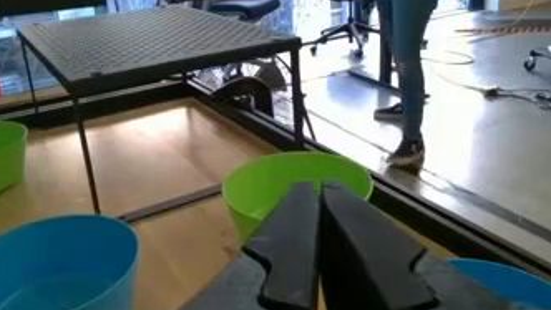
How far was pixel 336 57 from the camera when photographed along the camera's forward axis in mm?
4215

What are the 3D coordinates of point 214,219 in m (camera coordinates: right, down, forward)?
(-0.054, 0.056, 0.482)

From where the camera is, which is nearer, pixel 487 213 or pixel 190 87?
pixel 190 87

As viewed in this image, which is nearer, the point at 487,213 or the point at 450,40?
the point at 487,213

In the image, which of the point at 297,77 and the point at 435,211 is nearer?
the point at 435,211

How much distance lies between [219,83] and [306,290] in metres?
0.732

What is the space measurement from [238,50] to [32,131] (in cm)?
36.7

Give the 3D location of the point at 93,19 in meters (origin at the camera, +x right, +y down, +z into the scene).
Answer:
(-0.233, -0.175, 0.676)

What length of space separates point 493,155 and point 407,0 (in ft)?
3.030

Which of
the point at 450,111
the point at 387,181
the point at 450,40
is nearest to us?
the point at 387,181

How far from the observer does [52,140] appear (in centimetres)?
67.7

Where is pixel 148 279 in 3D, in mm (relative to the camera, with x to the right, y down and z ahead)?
(-95, 92, 410)

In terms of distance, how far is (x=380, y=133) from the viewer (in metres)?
2.948

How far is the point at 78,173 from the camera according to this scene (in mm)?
586

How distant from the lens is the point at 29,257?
1.296ft

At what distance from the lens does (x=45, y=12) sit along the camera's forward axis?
3.936ft

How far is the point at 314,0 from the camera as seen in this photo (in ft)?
13.347

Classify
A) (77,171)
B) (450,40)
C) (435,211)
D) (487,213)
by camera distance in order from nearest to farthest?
(435,211) < (77,171) < (487,213) < (450,40)

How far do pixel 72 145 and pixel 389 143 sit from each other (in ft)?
7.649

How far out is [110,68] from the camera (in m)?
0.443

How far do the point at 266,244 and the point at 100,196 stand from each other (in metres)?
0.489

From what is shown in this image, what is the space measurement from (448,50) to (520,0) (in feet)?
4.940

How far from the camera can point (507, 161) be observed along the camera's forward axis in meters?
2.578
